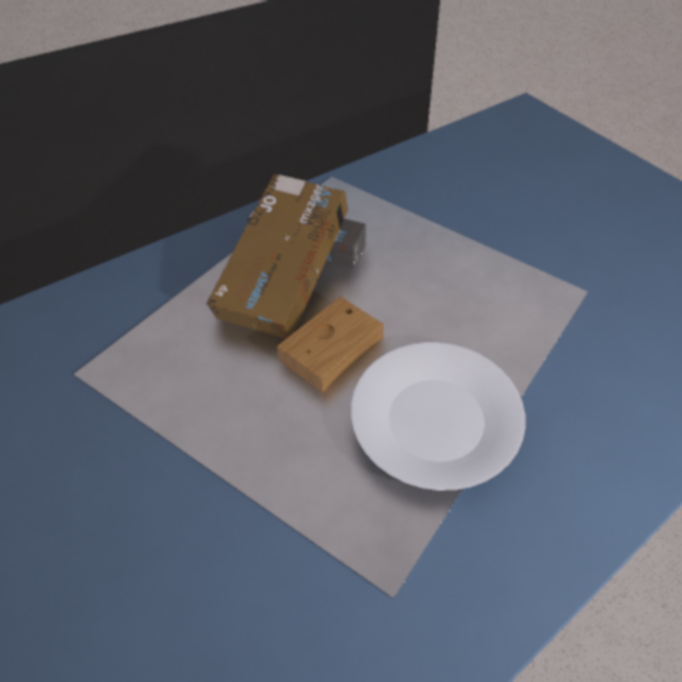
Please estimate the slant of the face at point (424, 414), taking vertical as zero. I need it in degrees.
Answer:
90 deg
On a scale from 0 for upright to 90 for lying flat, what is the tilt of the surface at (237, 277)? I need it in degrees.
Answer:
75 deg
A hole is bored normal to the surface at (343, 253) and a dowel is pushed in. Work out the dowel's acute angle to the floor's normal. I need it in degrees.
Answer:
90 deg
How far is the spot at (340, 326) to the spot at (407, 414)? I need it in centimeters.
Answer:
11.8 centimetres
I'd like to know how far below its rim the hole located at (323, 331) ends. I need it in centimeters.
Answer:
0.4 centimetres
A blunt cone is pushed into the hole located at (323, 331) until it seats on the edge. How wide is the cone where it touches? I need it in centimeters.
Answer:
2.2 centimetres
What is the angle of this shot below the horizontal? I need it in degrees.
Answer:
50 deg
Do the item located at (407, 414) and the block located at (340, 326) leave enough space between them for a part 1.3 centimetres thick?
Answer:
Yes
